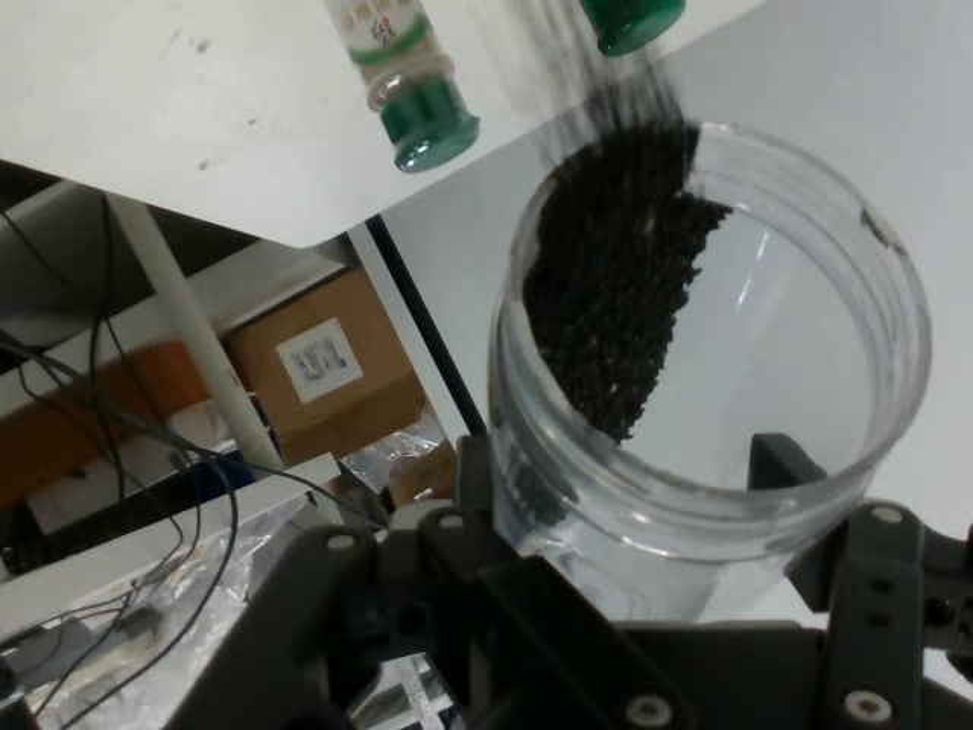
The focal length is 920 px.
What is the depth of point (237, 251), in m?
1.266
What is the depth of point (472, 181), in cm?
107.0
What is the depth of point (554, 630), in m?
0.106
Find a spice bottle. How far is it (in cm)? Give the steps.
Position in the image: (400, 60)
Edges: (368, 89), (446, 54)
Size in pixels = sqrt((446 - 368)^2 + (89 - 54)^2) = 85 px
True size: about 3.3 cm
Distance = focal length * true size / size in pixels = 920 * 3.3 / 85 = 35.7 cm
